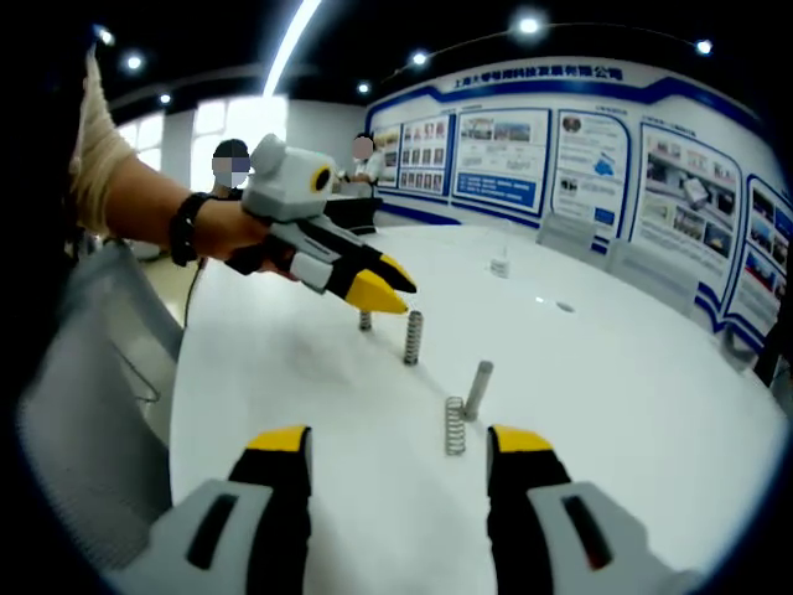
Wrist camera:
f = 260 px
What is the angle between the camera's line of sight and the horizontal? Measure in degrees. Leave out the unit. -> 25
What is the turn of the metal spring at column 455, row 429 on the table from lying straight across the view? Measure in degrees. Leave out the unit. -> 83
